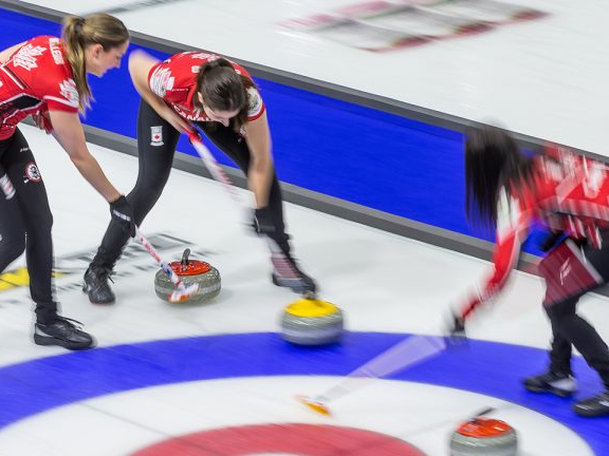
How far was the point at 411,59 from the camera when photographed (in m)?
18.4

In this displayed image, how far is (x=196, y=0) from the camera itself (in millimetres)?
20620

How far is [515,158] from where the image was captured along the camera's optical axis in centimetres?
958

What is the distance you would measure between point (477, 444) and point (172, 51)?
8.04 meters

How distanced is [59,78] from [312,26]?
30.8 ft

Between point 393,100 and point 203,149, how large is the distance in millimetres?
3771

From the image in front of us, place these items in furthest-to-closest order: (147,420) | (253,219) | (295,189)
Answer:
(295,189) → (253,219) → (147,420)

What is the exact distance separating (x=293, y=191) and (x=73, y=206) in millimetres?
1178

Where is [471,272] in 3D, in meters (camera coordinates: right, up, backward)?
(0.77, -0.21, -13.44)

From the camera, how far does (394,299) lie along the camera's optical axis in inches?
503

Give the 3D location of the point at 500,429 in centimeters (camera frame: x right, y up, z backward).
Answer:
(65, -66, -960)

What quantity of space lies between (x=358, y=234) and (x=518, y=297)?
1568 mm

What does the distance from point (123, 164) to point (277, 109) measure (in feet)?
3.10

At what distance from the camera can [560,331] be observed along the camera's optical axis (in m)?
10.4

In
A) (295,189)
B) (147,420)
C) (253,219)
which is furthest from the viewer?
(295,189)

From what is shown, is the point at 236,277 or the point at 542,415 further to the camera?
the point at 236,277

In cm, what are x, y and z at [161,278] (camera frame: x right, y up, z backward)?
(-61, -21, -1228)

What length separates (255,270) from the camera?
13.4 m

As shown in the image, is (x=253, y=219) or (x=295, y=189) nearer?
(x=253, y=219)

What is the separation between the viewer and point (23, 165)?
432 inches

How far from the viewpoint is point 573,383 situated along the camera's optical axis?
426 inches

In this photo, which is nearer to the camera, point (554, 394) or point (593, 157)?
point (554, 394)

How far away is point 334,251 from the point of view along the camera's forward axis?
1388cm
